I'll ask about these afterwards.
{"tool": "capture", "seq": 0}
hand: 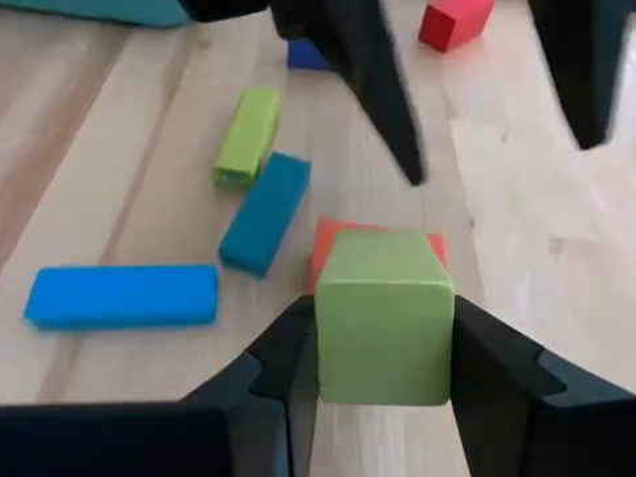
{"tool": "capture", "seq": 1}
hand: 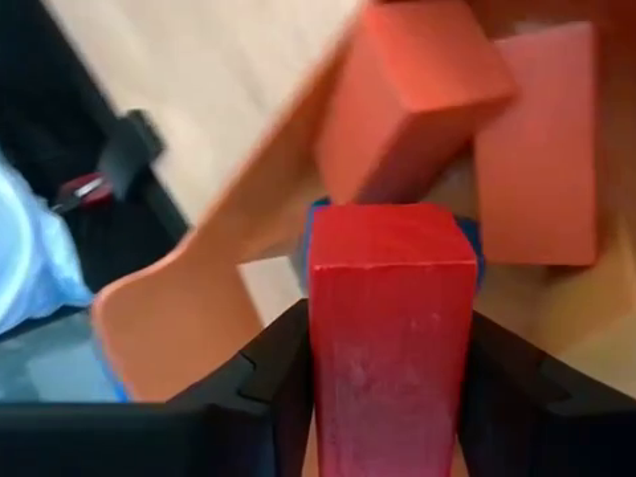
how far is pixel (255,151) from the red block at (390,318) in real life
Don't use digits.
three inches

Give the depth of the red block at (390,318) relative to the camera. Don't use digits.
three inches

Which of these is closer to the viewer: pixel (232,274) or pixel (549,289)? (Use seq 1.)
pixel (549,289)

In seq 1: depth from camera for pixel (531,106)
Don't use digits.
four inches

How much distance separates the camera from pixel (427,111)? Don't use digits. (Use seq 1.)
four inches

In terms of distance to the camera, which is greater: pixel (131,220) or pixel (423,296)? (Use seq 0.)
pixel (131,220)

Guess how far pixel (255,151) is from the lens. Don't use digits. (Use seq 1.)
five inches

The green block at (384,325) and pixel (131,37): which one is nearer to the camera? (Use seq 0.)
the green block at (384,325)

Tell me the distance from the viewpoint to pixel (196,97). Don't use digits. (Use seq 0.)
eleven inches

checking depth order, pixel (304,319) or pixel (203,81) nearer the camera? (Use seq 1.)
pixel (304,319)

